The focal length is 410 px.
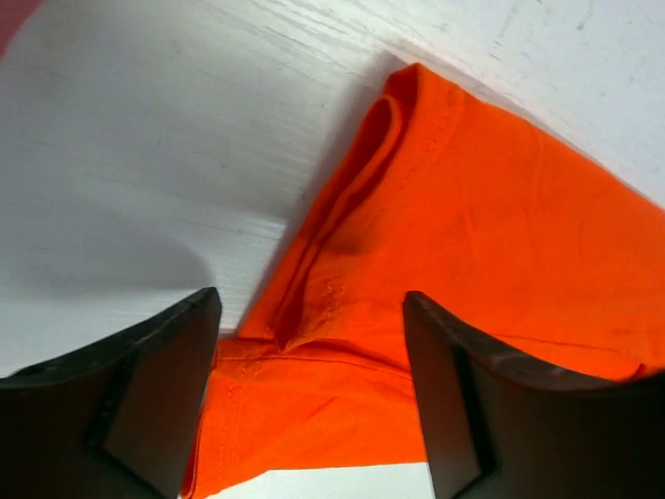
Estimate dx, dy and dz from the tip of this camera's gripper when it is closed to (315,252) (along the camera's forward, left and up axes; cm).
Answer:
(0.6, -0.2, 1.7)

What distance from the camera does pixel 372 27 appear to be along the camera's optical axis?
0.123m

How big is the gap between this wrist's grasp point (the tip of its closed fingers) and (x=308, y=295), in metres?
0.013

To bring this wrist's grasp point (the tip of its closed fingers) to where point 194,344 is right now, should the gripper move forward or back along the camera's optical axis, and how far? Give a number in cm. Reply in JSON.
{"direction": "back", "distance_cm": 2.5}

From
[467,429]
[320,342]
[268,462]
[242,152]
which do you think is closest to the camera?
[467,429]

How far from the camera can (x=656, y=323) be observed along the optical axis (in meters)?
0.308

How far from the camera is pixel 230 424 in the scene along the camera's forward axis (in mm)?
193

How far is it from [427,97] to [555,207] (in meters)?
0.113

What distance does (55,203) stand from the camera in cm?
12.1

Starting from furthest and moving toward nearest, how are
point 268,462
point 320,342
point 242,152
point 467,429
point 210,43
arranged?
point 268,462
point 320,342
point 242,152
point 210,43
point 467,429

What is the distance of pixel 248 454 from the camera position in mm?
209

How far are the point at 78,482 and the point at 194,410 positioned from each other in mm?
53

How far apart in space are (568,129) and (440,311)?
114 mm

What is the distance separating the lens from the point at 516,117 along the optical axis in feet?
0.509

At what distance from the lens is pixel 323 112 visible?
13.3cm

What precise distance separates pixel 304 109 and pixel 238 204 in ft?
0.128

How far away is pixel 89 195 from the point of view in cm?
12.3

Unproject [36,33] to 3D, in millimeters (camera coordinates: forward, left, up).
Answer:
(98, 70, 53)

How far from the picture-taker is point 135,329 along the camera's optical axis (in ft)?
0.338

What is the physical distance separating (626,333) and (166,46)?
34.8cm

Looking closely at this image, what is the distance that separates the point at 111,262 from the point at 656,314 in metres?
0.361

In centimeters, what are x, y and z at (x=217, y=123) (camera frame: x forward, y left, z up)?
(12.4, 3.3, 4.0)

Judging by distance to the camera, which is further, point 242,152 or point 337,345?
point 337,345

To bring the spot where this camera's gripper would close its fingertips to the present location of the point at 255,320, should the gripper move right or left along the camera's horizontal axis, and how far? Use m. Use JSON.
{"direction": "left", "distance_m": 0.024}

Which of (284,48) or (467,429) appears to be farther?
(284,48)

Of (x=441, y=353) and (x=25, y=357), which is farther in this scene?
(x=25, y=357)

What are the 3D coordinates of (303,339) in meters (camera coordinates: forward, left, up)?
(0.167, 0.008, -0.035)
